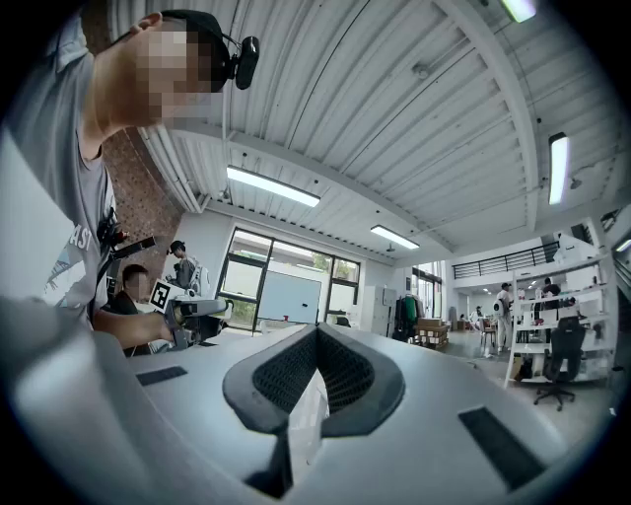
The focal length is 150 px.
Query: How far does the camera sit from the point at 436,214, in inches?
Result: 83.4 inches.
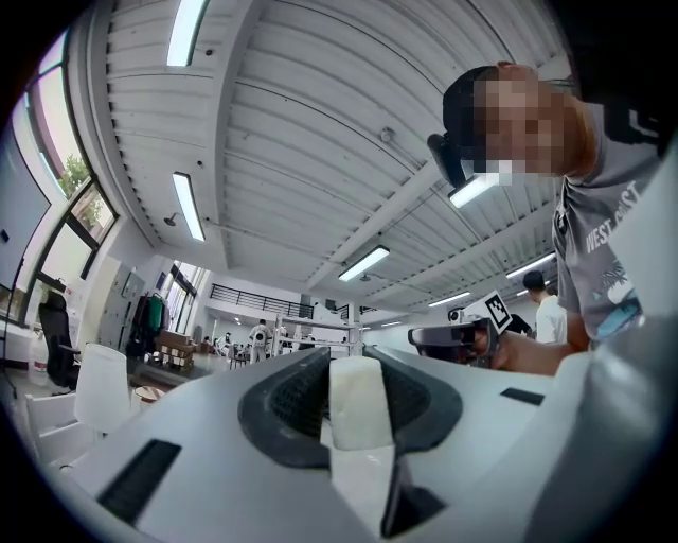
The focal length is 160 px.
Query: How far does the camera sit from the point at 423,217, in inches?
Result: 80.3 inches.
